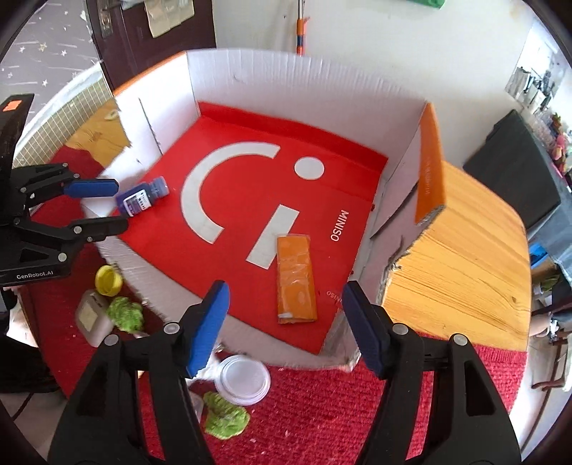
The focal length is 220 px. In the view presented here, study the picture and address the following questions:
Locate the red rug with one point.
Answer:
(321, 422)

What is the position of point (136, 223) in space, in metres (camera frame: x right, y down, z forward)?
(-0.165, -0.011, 0.201)

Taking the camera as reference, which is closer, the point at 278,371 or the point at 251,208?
the point at 278,371

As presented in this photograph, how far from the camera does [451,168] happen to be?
0.27 m

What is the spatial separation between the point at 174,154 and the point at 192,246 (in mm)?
140

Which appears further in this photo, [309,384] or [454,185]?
[454,185]

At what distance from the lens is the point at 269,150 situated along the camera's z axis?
9.95 inches

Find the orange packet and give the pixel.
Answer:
[296,280]

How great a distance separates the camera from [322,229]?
209mm

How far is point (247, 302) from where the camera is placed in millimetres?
176

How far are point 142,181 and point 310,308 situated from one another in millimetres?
244

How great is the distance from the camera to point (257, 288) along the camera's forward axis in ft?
0.60

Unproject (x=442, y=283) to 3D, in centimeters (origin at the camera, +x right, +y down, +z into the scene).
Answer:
(17.0, 5.5, 18.9)

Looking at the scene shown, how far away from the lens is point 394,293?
0.18 m

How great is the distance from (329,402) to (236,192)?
219 mm

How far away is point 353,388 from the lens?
14.5 cm

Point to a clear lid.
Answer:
[245, 381]

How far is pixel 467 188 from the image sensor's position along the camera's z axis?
0.843 ft

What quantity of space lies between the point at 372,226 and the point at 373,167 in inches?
3.18
